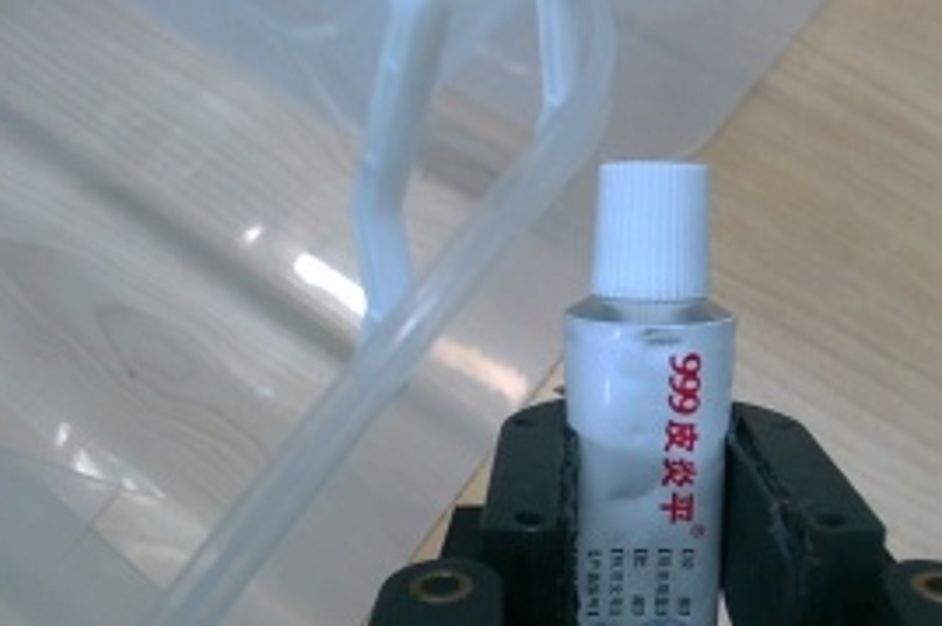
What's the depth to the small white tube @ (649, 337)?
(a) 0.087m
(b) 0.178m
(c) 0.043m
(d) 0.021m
a
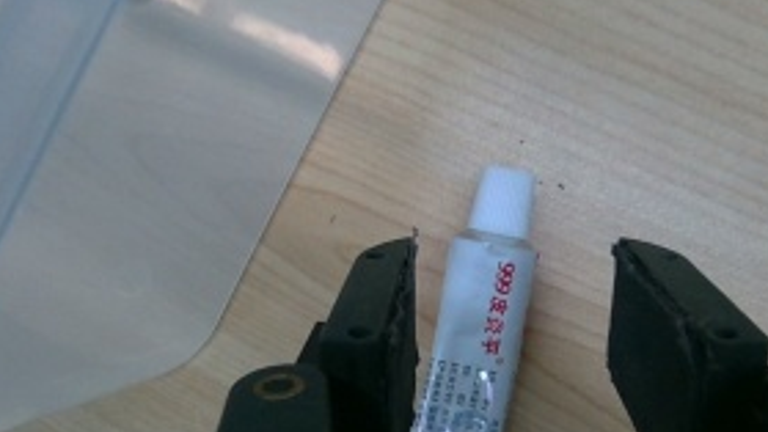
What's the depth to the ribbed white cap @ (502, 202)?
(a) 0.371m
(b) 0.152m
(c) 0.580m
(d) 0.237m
b
